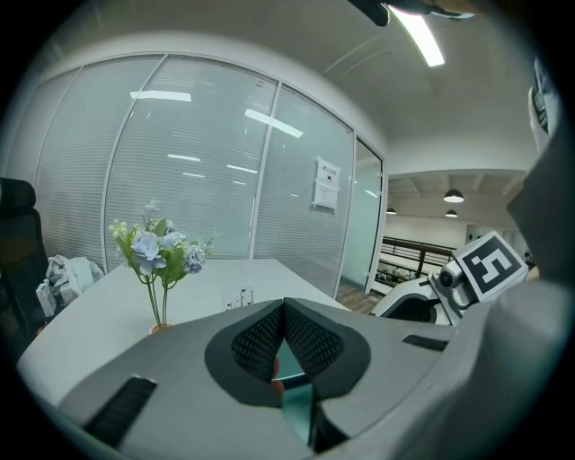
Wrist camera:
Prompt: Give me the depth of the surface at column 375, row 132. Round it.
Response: about 180 cm

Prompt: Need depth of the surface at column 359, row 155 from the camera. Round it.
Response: about 170 cm

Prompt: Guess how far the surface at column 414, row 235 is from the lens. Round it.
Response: about 307 cm

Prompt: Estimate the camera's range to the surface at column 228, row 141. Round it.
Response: about 82 cm

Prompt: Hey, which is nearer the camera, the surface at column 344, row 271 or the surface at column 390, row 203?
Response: the surface at column 344, row 271

